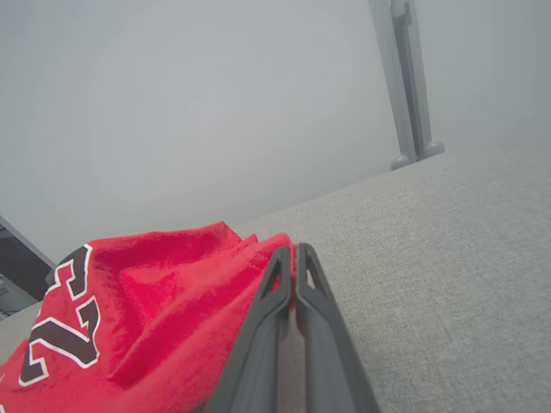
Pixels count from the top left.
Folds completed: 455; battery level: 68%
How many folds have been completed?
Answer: 455 folds have been completed.
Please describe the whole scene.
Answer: A gripper with two dark fingers reaches over a grey, speckled surface. A bright red cloth with bold black and white markings is bunched on the left, with one end rising to the fingertips. Behind it is a plain pale panel with grey upright fittings toward the right.
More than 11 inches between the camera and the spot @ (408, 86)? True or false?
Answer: True
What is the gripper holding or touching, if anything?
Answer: A piece of red fabric
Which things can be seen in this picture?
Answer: There is a red cloth with black and white markings, a dark gripper, a grey textured surface, a pale wall or panel with grey fittings, and a dark object partly visible at the left edge.
